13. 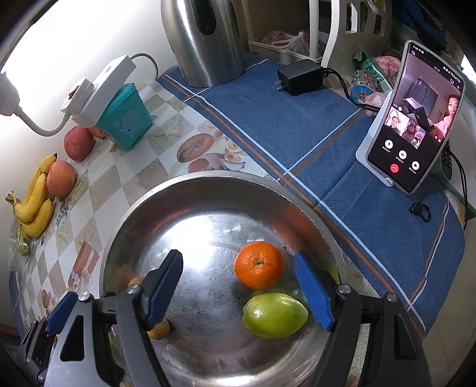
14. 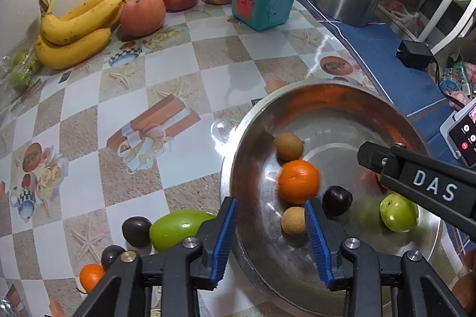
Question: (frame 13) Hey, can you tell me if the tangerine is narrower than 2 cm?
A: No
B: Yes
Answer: A

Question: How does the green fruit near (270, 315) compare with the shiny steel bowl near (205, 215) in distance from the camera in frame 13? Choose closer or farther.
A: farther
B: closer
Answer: B

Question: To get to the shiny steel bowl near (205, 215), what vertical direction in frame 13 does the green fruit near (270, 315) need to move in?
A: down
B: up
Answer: B

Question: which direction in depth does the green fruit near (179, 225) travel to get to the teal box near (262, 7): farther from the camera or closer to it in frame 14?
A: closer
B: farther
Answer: B

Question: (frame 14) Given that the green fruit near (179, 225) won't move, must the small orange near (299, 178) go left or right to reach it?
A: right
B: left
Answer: B

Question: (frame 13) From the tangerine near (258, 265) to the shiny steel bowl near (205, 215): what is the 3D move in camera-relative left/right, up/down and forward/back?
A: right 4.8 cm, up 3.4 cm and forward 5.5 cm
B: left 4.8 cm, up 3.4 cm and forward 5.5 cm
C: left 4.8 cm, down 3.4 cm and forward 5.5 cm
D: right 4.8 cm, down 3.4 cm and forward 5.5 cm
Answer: B

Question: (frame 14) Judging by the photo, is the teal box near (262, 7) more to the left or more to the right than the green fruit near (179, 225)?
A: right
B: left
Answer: A

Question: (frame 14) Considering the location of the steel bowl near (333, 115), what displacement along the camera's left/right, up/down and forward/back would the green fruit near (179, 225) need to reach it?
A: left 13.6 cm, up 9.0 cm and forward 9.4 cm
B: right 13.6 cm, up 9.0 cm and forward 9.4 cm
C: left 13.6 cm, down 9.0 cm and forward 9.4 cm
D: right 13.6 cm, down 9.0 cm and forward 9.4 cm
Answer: B

